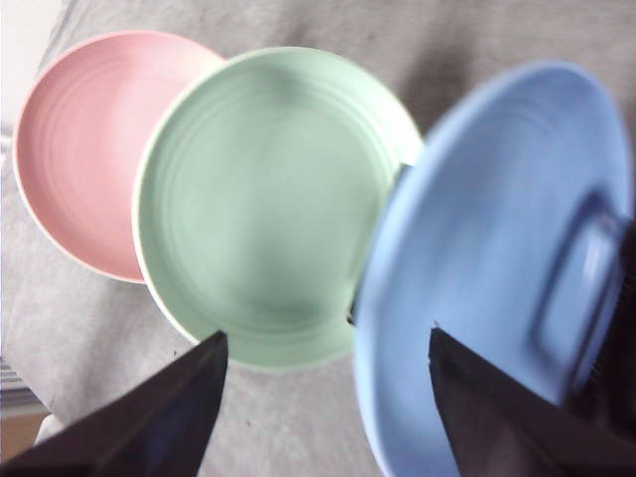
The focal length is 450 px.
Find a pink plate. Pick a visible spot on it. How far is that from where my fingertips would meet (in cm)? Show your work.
Where the fingertips would meet: pixel (329, 344), depth ≈ 12.3 cm
Pink plate: pixel (79, 149), depth ≈ 36.3 cm
Ahead = object depth − fingertip depth = 36.3 − 12.3 = 24.0 cm
Right of the fingertips ≈ -19.9 cm
Down from the fingertips ≈ -10.0 cm
Distance = √(ahead² + right² + down²) = √(24.0² + (-19.9)² + (-10.0)²) = 32.7 cm
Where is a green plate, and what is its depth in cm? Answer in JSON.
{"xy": [263, 204], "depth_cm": 29.3}
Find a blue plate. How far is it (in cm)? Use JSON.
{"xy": [498, 257], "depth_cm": 22.1}
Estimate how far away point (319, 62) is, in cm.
26.6
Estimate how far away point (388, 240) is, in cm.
14.2
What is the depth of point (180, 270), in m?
0.262
